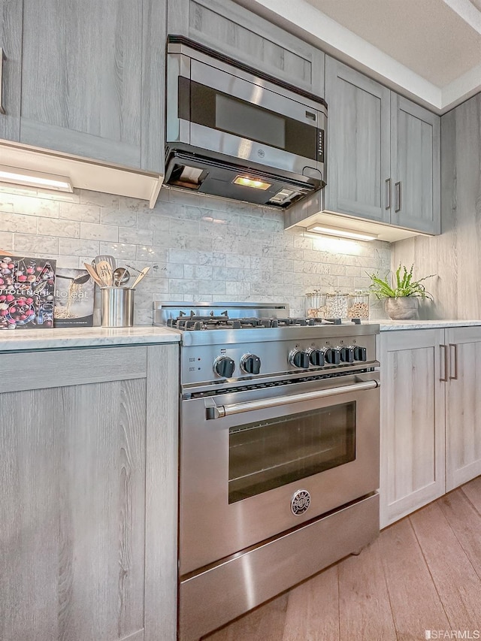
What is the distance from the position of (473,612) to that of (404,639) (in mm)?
302

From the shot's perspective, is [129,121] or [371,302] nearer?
[129,121]

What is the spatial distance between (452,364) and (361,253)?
966 mm

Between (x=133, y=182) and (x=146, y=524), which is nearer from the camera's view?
(x=146, y=524)

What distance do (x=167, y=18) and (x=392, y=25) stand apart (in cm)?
124

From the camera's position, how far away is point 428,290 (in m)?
2.33

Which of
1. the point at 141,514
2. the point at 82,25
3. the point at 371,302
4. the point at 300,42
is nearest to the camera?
the point at 141,514

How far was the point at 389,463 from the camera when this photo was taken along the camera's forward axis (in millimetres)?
1504

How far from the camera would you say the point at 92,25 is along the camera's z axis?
1129 millimetres

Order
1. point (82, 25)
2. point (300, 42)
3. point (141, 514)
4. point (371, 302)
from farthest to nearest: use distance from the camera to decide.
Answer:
point (371, 302), point (300, 42), point (82, 25), point (141, 514)

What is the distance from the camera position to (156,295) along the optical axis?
1616 millimetres

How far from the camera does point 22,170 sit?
124 cm

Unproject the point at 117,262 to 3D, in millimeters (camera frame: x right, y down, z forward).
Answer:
(-594, -280, 1535)

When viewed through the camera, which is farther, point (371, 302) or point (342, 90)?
point (371, 302)

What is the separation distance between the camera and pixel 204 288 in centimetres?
173

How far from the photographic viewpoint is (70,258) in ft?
4.68

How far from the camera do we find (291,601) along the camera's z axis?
1172 mm

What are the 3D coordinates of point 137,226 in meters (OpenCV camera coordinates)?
(-0.51, -0.47, 1.57)

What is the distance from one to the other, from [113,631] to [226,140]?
174 cm

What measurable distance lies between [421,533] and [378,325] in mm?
1029

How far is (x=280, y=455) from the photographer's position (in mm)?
1198

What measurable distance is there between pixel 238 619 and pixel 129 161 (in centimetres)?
170

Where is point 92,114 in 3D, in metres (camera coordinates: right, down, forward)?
(-0.53, -0.74, 1.13)
